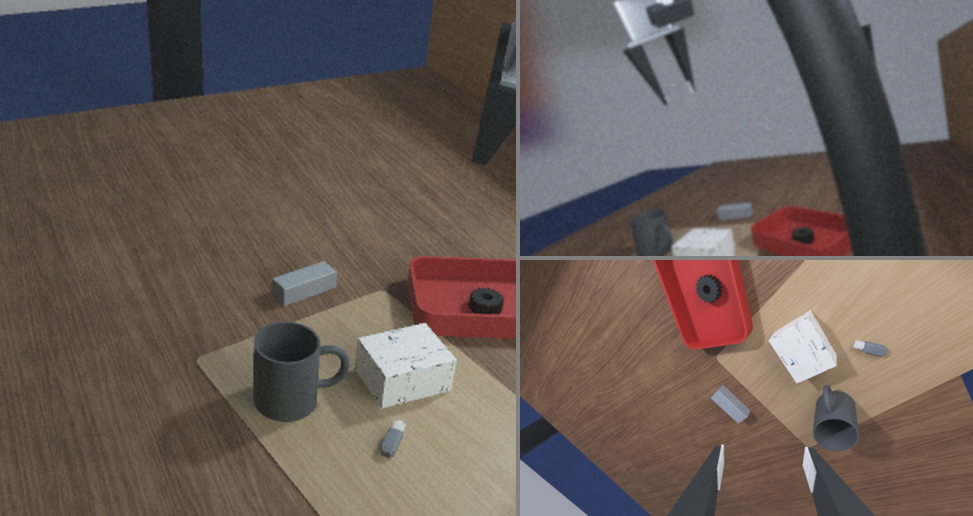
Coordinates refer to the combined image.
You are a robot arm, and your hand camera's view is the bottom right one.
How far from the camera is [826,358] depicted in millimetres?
380

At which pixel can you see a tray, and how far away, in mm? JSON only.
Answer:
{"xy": [700, 314], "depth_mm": 462}

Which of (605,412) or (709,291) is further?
(605,412)

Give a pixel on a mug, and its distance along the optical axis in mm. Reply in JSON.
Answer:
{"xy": [836, 428], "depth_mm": 469}

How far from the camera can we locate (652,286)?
0.469m

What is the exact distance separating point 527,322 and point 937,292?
931 millimetres

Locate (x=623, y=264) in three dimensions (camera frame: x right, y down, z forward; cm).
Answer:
(-24.6, -24.7, 46.4)

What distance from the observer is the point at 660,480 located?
85.2 cm

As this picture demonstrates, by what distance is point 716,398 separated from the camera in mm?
528

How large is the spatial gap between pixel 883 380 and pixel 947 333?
0.112m

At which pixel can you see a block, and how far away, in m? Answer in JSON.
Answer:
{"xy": [731, 404], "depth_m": 0.523}

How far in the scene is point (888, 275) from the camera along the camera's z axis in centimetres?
34.1

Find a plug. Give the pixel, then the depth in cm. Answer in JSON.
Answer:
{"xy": [870, 348], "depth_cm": 38.7}

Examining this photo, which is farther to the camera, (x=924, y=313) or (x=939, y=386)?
(x=939, y=386)

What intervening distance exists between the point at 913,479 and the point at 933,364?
0.277 m

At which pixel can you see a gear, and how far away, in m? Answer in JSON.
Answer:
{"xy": [704, 290], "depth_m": 0.422}

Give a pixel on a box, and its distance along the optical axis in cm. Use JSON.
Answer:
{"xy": [804, 348], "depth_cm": 38.3}

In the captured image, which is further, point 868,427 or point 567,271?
point 567,271

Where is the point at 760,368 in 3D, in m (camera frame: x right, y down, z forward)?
(0.031, -0.041, 0.485)

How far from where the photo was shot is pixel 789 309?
40.7 cm

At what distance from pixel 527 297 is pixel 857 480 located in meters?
0.942

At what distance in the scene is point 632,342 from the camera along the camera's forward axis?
0.560m

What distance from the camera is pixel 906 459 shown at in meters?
0.489
